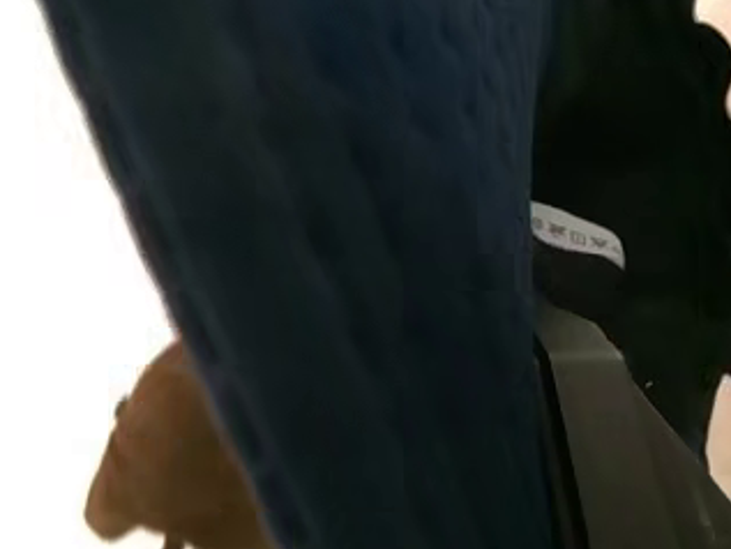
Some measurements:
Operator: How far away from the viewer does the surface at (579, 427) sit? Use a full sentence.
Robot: From the viewpoint of this photo, the surface at (579, 427) is 70mm away.
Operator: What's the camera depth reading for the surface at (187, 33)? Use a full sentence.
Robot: The distance from the camera to the surface at (187, 33) comes out to 50mm.
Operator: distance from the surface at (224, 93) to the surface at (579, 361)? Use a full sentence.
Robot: The Euclidean distance from the surface at (224, 93) to the surface at (579, 361) measures 40mm.
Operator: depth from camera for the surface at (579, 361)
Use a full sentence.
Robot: The distance from the camera to the surface at (579, 361) comes out to 76mm.
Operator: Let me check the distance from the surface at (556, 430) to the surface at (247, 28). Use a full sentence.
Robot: A string stretched from the surface at (556, 430) to the surface at (247, 28) would measure 39mm.
